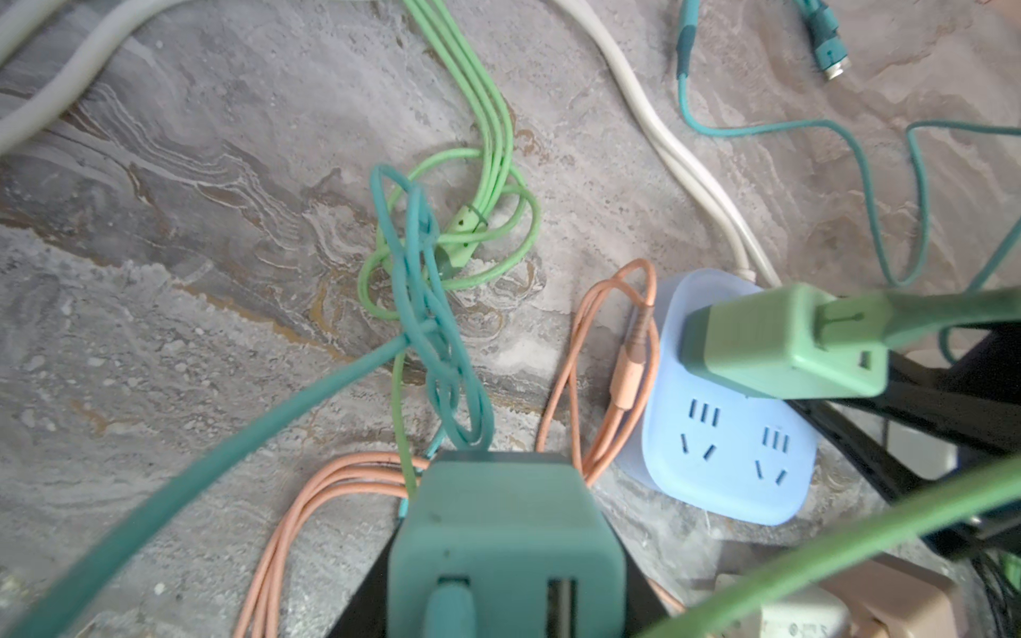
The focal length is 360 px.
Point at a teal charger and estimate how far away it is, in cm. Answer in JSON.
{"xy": [508, 561], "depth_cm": 5.9}
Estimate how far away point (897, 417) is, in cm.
12.9
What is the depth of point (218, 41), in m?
0.140
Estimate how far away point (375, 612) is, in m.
0.061
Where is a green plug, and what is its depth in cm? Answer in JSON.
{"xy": [788, 342], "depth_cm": 10.9}
